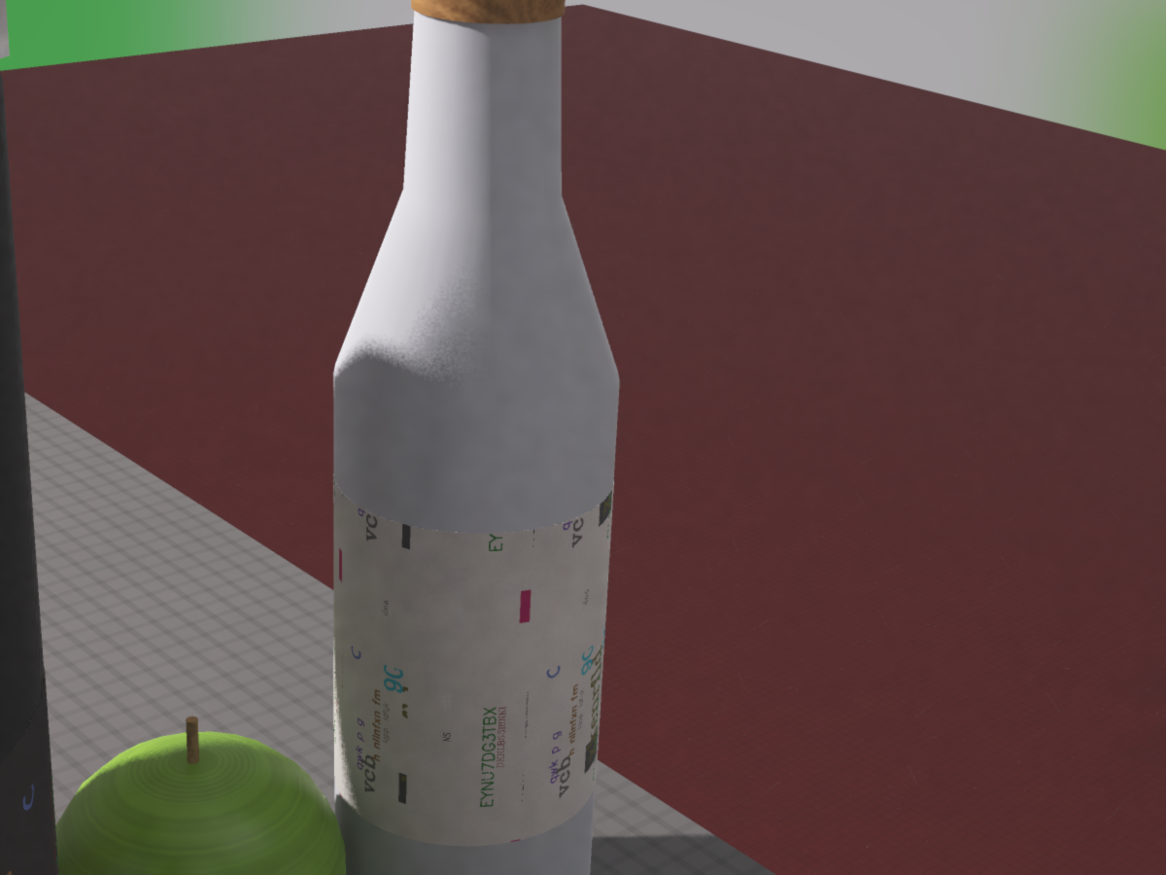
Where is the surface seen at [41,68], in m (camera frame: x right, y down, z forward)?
(-1.465, -0.997, 5.175)

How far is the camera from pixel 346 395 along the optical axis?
0.389 m

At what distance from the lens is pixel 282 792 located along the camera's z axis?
0.404 m

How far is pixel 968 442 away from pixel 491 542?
9.005ft

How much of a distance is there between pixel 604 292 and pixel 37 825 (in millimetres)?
3436

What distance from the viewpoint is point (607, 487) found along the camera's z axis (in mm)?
403

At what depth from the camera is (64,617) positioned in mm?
580

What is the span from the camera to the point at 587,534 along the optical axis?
15.69 inches

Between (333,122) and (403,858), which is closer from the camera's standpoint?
(403,858)

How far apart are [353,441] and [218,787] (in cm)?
7.8

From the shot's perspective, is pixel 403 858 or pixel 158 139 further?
pixel 158 139

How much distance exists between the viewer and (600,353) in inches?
15.45

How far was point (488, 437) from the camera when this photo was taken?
0.376 meters

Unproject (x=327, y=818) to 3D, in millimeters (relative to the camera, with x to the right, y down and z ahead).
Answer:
(-55, 82, 413)

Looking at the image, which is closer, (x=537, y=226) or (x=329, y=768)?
(x=537, y=226)

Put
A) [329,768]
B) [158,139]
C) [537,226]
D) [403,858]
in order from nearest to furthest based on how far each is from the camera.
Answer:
[537,226] < [403,858] < [329,768] < [158,139]

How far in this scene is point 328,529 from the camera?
2653mm

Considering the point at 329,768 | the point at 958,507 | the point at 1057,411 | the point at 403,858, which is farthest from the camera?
the point at 1057,411

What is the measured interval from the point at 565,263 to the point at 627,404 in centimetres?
275.2

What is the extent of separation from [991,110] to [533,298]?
5.099 meters

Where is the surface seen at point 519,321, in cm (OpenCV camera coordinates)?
(-1.3, -2.3, 37.6)

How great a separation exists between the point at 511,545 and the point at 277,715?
0.173 metres

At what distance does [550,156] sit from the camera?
37.7 cm
